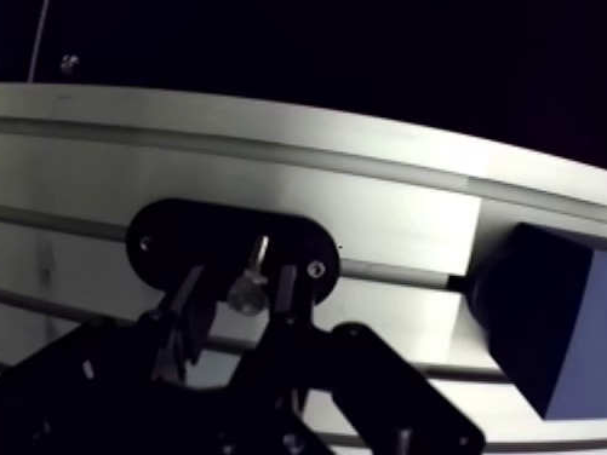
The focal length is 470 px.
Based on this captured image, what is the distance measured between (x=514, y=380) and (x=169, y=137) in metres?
0.205

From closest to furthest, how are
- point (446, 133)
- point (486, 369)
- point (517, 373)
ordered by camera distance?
point (517, 373), point (446, 133), point (486, 369)

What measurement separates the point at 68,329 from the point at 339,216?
0.537ft

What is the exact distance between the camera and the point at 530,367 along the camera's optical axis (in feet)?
0.598

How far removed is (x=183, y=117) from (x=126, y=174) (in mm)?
41

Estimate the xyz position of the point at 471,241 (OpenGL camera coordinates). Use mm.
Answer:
(84, -7, -221)

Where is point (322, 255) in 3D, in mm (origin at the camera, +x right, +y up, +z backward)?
(9, -13, -213)

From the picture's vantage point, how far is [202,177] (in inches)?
8.63

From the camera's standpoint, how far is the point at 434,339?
230 millimetres

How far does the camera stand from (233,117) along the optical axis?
0.214 meters

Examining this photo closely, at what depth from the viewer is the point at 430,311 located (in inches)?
8.96

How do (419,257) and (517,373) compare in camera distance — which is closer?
(517,373)

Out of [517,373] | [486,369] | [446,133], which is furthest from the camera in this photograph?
[486,369]

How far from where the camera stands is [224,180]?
219 mm

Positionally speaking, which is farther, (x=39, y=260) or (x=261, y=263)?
(x=39, y=260)

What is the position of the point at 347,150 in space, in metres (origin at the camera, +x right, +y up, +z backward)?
(0.020, 0.036, -0.215)

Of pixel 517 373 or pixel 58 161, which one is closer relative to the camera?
pixel 517 373

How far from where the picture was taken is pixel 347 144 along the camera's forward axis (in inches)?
8.46

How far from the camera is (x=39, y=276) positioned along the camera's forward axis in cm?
23.0

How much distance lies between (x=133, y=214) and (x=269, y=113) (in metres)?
0.084

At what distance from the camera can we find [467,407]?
237mm

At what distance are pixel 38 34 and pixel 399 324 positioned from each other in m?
0.252
